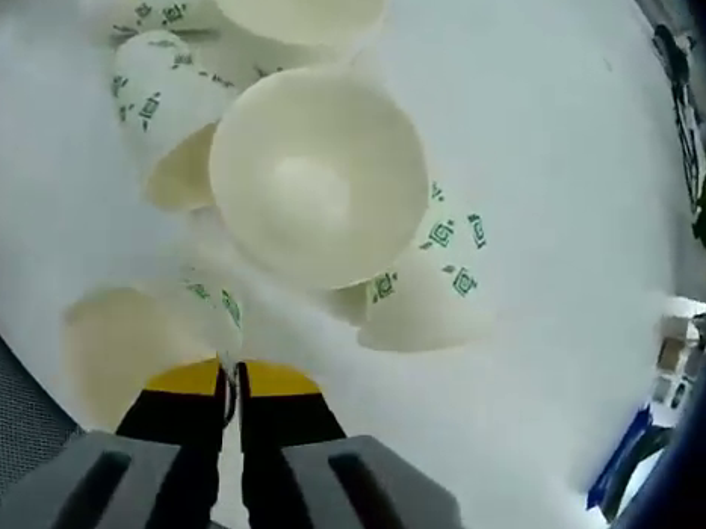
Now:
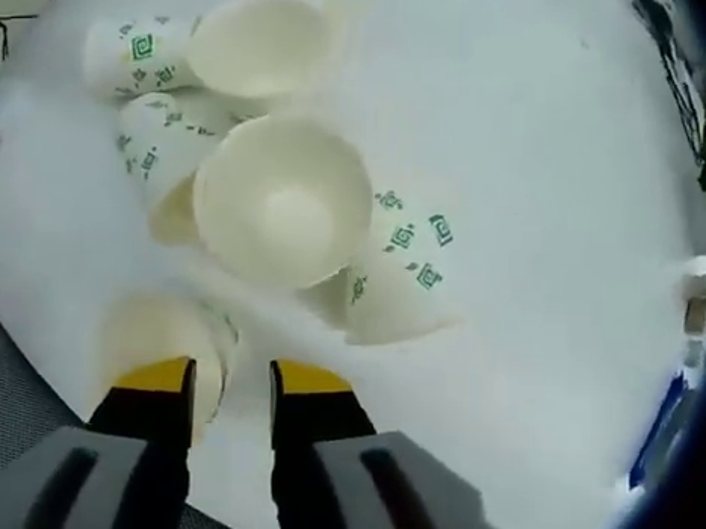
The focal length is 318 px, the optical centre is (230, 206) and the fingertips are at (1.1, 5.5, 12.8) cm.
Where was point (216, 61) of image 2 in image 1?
out of view
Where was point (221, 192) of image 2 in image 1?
[245, 148]
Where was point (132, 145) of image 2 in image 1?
[129, 90]
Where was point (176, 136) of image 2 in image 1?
[185, 82]
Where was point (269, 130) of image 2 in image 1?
[311, 84]
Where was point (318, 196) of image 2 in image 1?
[360, 171]
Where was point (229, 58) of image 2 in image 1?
out of view
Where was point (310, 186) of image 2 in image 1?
[351, 158]
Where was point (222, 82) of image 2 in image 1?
[254, 22]
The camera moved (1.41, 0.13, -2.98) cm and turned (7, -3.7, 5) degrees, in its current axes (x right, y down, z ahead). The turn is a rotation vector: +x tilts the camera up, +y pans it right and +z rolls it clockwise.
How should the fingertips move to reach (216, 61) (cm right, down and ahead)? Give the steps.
Same point in image 1: out of view, so can't triangulate
Estimated depth ≈ 14.8 cm
Right of the camera ≈ -0.7 cm
Down from the camera ≈ -7.3 cm
Offset = (right, down, depth) - fingertips = (-0.7, -7.3, 14.8) - (1.1, 5.5, 12.8) = (-1.8, -12.8, 2.0) cm
Would the fingertips close on that exact spot? no
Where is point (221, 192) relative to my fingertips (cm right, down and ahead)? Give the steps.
Same point in image 1: (245, 148)
Lens distortion: small
Corrected for the turn = (245, 148) rotated by (-7, 3.7, -5) degrees = (262, 185)
Shift in x = 262 - 221 = 41 px
Pixels from centre = 262 - 230 = 32 px
Depth = (focal length × move right - pixels from centre × move ahead) / shift = (318 × 1.41 - 32 × (-2.98)) / 41 = (448.38 - (-95.36)) / 41 = 543.74 / 41 = 13.3 cm
Right of the camera = (x - centre x) × depth / focal length = (221 - 230) × 13.3 / 318 = -0.4 cm
Down from the camera = (y - centre y) × depth / focal length = (192 - 206) × 13.3 / 318 = -0.6 cm
Offset = (right, down, depth) - fingertips = (-0.4, -0.6, 13.3) - (1.1, 5.5, 12.8) = (-1.5, -6.1, 0.5) cm
Would the fingertips close on that exact spot? no
